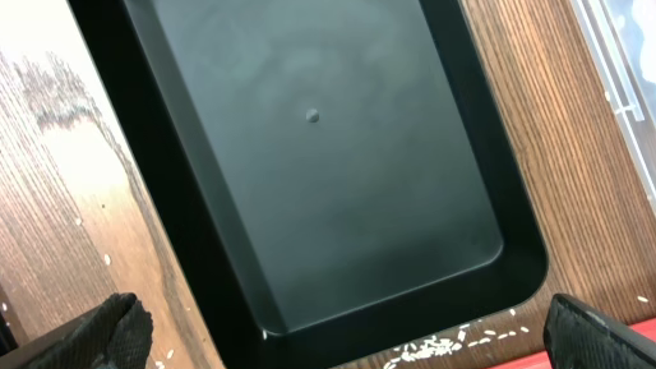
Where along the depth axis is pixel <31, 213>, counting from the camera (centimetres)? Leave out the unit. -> 28.1
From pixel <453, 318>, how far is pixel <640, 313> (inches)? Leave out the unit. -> 5.0
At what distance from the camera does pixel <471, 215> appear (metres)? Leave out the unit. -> 0.252
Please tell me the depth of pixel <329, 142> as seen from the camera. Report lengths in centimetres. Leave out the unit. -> 25.4
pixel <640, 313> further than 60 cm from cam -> nope
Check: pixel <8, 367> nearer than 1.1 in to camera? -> nope
